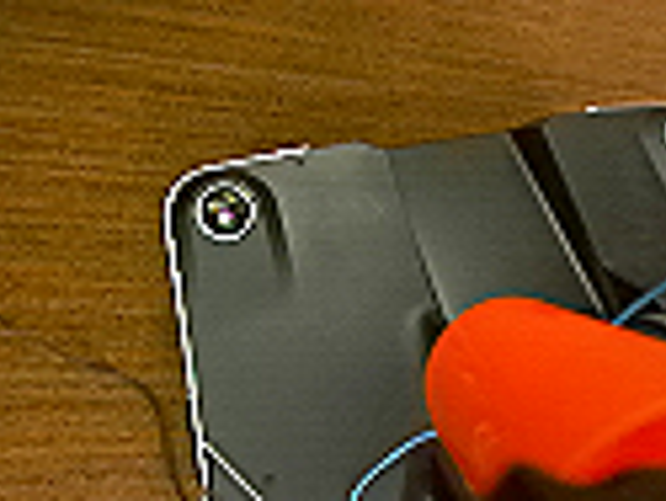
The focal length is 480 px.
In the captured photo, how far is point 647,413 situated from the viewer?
92 millimetres

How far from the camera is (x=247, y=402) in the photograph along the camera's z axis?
398mm

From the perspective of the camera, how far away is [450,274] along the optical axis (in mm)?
492

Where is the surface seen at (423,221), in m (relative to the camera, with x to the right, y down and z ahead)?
(0.097, -0.031, 0.511)

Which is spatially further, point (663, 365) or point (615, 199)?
point (615, 199)

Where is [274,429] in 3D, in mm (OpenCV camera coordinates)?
(-47, 144, 394)

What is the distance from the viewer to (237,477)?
1.234 feet

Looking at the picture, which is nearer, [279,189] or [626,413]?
[626,413]

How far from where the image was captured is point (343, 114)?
24.85 inches

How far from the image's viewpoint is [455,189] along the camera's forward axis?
537 millimetres

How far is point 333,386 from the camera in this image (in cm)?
41.0

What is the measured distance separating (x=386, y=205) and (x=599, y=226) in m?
0.237

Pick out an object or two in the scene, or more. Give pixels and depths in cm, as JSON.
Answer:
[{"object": "orange bowl", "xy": [583, 402], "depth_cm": 10.4}]

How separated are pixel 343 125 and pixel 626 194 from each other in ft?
1.126

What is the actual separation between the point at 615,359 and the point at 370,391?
316mm

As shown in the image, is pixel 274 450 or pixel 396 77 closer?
pixel 274 450

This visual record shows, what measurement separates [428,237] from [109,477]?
0.381m

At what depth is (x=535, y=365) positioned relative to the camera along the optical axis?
0.414 feet
